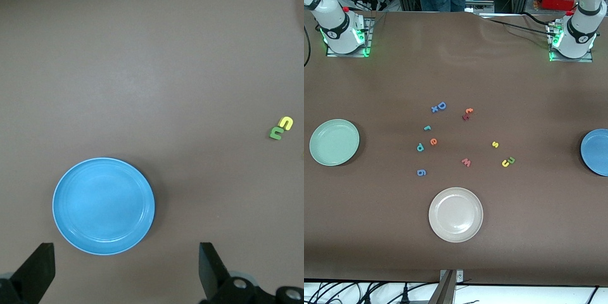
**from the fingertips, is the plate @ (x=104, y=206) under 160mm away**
no

